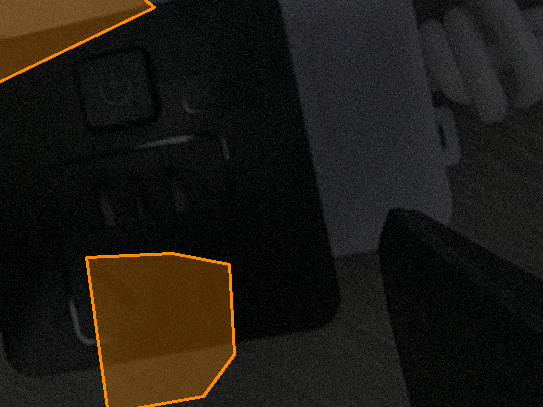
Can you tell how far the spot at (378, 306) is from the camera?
The depth is 230 mm.
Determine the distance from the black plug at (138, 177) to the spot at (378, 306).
Approximately 110 mm.
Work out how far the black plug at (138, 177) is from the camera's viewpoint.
That's 138 mm.
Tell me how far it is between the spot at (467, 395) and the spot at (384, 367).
Just about 119 mm.
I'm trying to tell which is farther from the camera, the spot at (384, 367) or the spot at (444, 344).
That would be the spot at (384, 367).
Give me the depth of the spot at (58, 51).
Roughly 136 mm from the viewpoint.
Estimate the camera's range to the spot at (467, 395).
That's 114 mm.
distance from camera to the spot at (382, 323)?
Estimated at 231 mm.
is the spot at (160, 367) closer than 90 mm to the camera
No.
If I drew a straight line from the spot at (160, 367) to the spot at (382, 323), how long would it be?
Approximately 62 mm.
